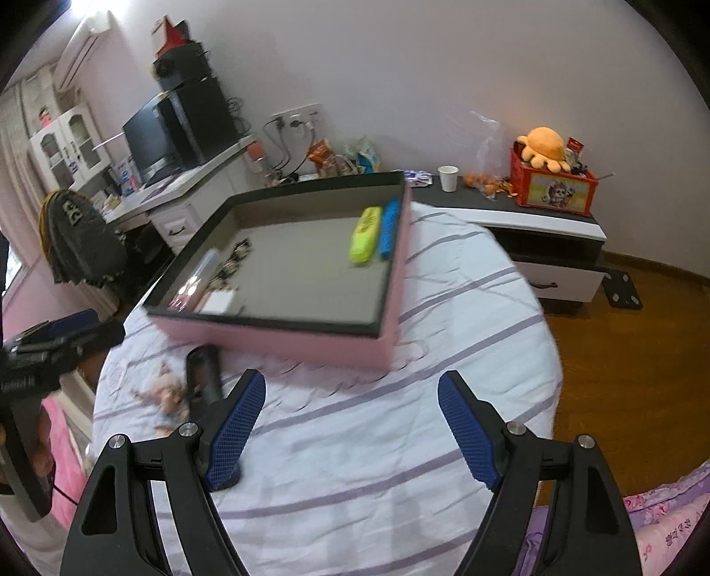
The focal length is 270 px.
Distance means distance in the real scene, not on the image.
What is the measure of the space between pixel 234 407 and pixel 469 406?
0.268 feet

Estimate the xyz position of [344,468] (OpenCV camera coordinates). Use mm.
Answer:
(-4, 113, 162)

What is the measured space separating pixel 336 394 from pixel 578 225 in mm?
1006

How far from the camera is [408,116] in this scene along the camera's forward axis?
0.87 metres

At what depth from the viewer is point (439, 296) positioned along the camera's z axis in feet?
0.78

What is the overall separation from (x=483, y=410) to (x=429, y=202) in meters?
0.94

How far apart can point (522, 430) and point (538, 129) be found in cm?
103.9

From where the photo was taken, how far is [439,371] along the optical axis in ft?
0.64

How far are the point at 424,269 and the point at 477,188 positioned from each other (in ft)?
2.86

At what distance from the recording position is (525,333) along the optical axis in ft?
0.64

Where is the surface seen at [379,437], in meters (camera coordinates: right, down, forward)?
(0.020, 0.093, 0.172)

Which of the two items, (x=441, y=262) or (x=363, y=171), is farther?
(x=363, y=171)

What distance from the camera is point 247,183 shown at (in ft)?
3.63

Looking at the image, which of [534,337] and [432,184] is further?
[432,184]

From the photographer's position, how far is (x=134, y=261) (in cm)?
112.1

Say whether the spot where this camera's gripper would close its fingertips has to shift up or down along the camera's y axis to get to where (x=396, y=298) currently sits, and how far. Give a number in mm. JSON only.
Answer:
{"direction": "up", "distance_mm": 40}

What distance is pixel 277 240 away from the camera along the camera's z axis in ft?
1.18

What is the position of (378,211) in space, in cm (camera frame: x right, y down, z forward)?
(3.6, -11.6, 33.3)

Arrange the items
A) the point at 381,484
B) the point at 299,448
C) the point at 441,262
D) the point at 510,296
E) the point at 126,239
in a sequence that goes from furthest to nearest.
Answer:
1. the point at 126,239
2. the point at 441,262
3. the point at 510,296
4. the point at 299,448
5. the point at 381,484

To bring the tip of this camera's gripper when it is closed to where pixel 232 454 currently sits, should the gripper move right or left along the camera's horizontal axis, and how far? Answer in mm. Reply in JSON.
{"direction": "left", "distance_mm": 41}

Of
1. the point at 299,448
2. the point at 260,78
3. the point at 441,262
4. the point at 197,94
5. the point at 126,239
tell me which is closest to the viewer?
the point at 299,448

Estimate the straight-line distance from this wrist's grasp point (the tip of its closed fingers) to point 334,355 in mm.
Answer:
75

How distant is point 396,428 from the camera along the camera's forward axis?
17.4cm

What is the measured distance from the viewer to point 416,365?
202mm

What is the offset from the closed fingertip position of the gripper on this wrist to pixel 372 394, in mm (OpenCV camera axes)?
(16, 31, 66)

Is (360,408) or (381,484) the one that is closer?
(381,484)

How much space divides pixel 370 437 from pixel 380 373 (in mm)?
50
